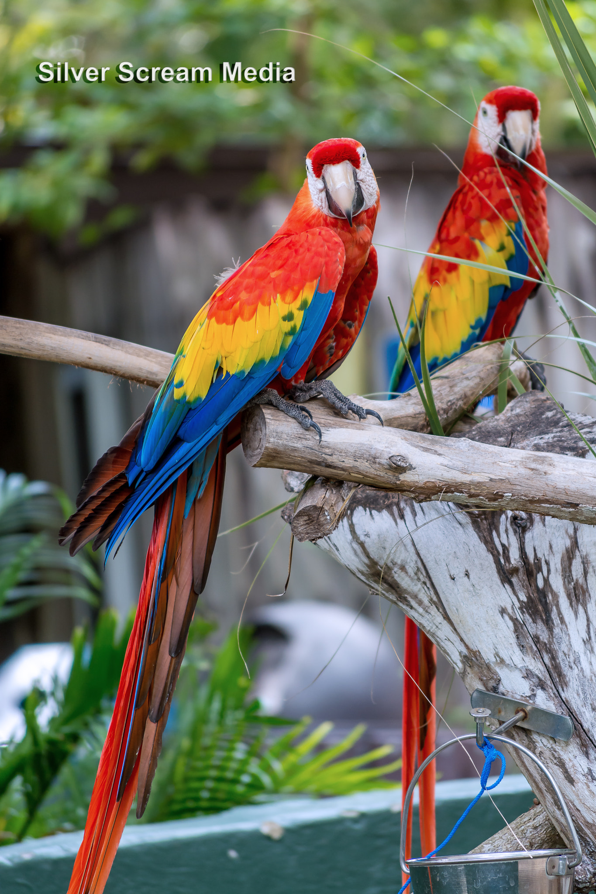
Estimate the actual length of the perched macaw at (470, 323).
0.82 metres.
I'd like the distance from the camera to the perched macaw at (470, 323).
1.37 metres.
